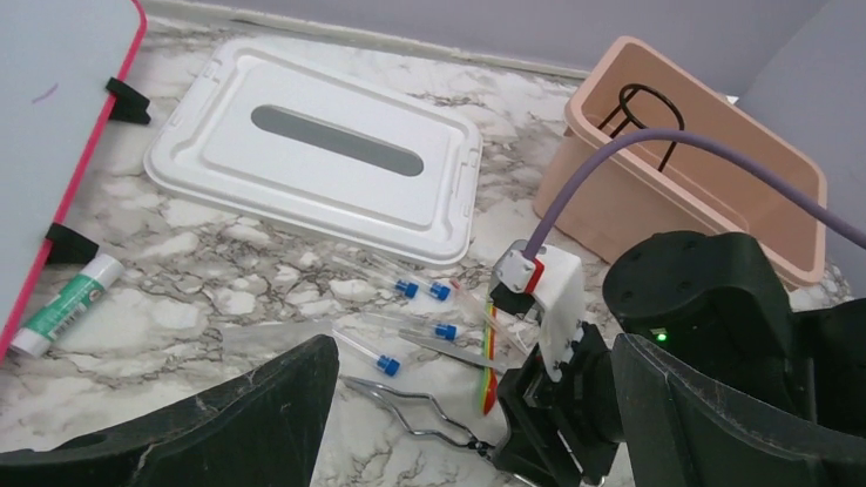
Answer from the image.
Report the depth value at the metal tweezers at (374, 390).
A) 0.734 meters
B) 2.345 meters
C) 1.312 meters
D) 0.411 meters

D

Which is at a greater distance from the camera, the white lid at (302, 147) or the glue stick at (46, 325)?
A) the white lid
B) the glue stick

A

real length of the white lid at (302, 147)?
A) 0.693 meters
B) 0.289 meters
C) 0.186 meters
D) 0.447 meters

B

